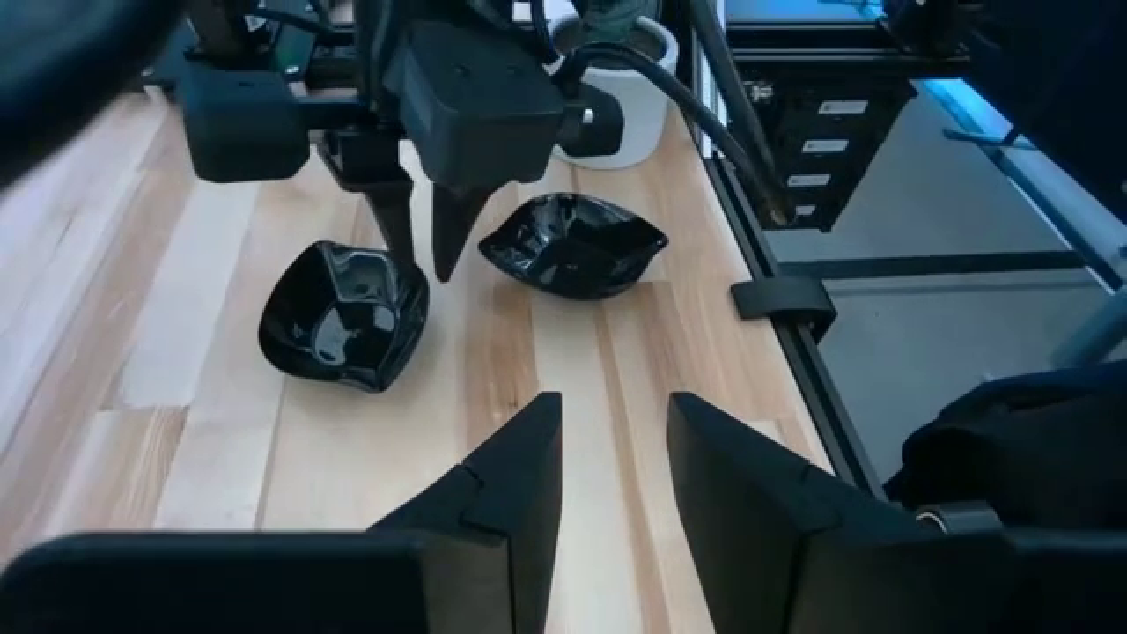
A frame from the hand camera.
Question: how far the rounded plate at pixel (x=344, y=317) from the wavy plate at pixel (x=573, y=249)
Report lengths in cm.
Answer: 13.5 cm.

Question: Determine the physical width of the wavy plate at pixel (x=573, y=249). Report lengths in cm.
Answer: 9.0 cm.

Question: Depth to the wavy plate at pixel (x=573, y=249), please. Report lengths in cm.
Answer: 34.1 cm.

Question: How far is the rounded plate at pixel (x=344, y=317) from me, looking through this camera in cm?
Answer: 30.7 cm.

